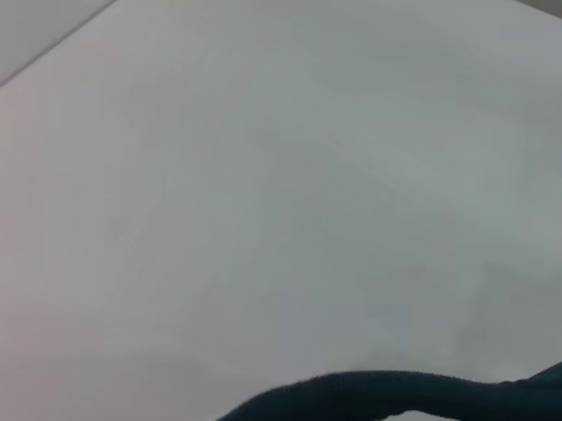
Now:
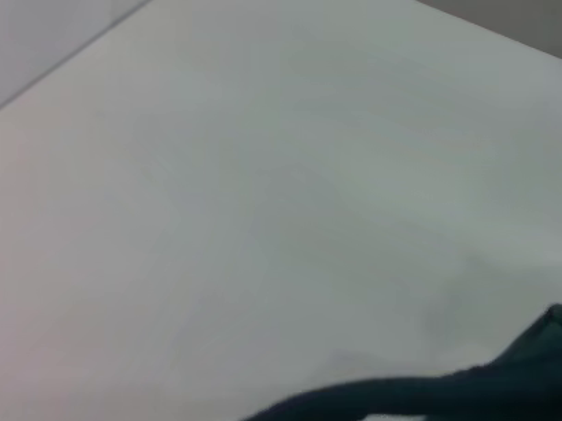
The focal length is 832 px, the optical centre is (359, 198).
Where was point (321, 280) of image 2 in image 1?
[337, 262]
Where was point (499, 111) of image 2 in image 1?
[520, 85]
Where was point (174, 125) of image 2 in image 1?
[185, 100]
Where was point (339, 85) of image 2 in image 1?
[354, 58]
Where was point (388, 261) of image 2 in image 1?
[406, 242]
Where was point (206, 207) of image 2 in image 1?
[218, 186]
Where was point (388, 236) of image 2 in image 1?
[406, 216]
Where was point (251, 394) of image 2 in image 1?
[265, 382]
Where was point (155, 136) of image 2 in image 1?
[165, 111]
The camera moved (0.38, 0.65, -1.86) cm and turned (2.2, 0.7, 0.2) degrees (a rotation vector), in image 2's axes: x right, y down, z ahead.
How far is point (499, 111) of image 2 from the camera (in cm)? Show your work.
In image 1: (520, 85)
Lens distortion: small
Corrected for the turn = (520, 85) rotated by (-2.2, -0.7, -0.2) degrees = (508, 117)
Shift in x = 508 − 499 = 9 px, too small to triangulate
Depth by eye ≈ 68.6 cm
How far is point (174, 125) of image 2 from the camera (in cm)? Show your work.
In image 1: (185, 100)
Lens distortion: small
Corrected for the turn = (185, 100) rotated by (-2.2, -0.7, -0.2) degrees = (175, 133)
Shift in y = 133 − 125 = 8 px, too small to triangulate
Depth by eye ≈ 55.3 cm
